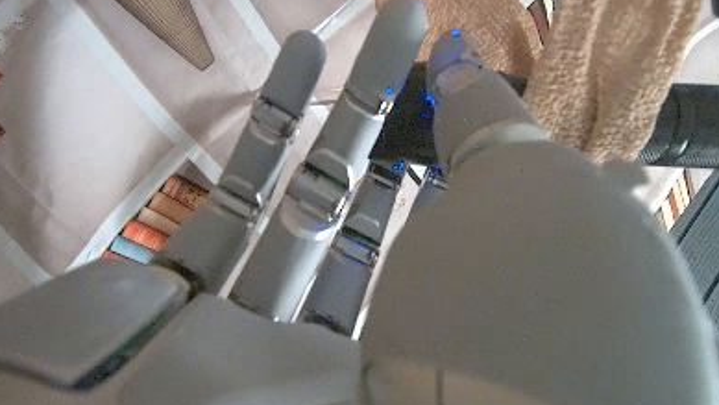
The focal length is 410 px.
closer one? the dark cylindrical tool handle located at [697, 117] / point [470, 78]
A: the dark cylindrical tool handle located at [697, 117]
B: point [470, 78]
B: point [470, 78]

How far off is point [84, 178] from whoever took this picture?
A: 16.5 inches
B: 4.0 inches
C: 8.2 inches
A: 16.5 inches

Camera-to-point [235, 115] range?
A: 11.1 inches
B: 33.0 inches
C: 19.1 inches
C: 19.1 inches

Could you estimate how far point [95, 134] is from the camera?
A: 16.8 inches
B: 3.5 inches
C: 7.6 inches
A: 16.8 inches

Point [34, 230] — depth?
A: 9.3 inches
B: 15.6 inches
B: 15.6 inches

From this vantage point, how far off is point [85, 222]?
A: 34.4 inches
B: 7.9 inches
C: 16.5 inches
D: 3.8 inches
C: 16.5 inches

How far from the camera would you say point [590, 82] is?
A: 5.3 inches
B: 1.1 inches
C: 3.1 inches
D: 1.8 inches
A: 5.3 inches

